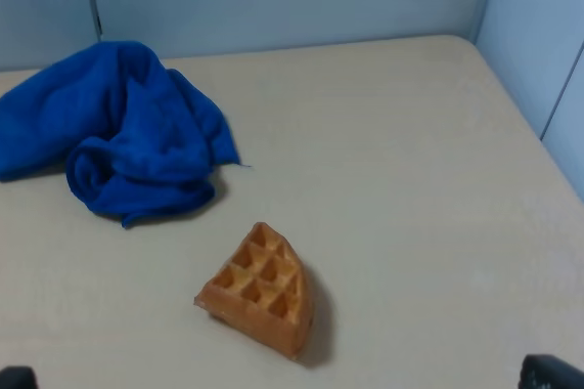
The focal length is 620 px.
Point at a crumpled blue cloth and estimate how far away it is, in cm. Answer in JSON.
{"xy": [113, 128], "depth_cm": 52.8}
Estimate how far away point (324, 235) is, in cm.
49.7
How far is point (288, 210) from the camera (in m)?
0.52
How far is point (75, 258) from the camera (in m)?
0.48
